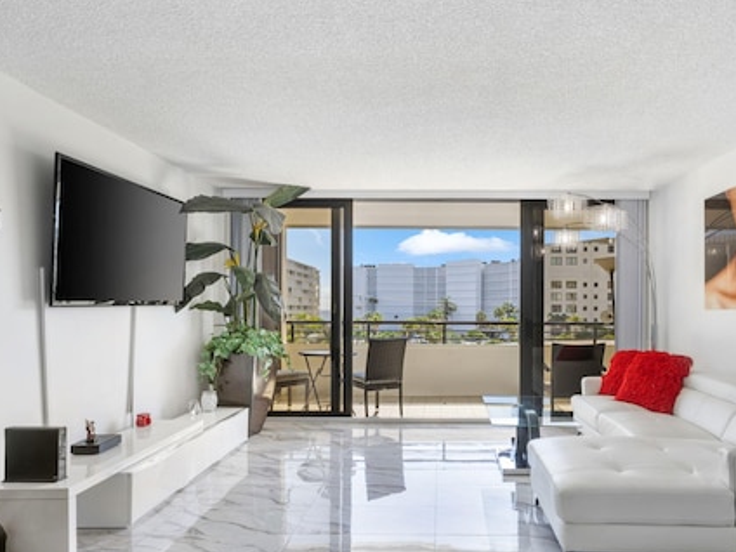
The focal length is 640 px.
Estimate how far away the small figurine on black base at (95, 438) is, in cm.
345.1
